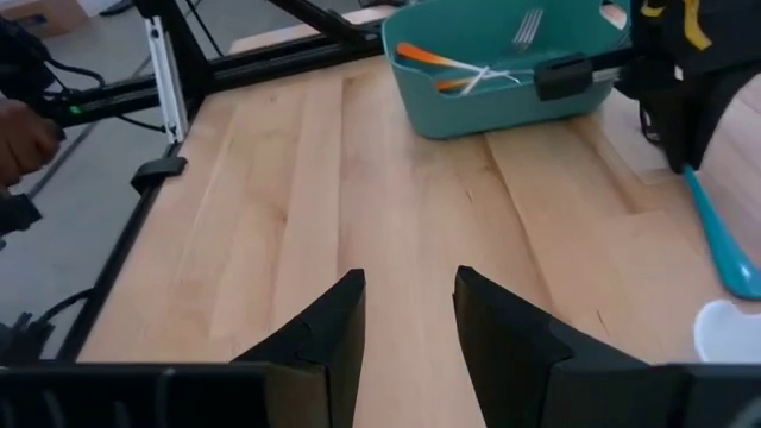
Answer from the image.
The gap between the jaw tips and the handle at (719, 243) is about 9.2 in.
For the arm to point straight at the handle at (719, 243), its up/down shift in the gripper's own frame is 1.6 in down.
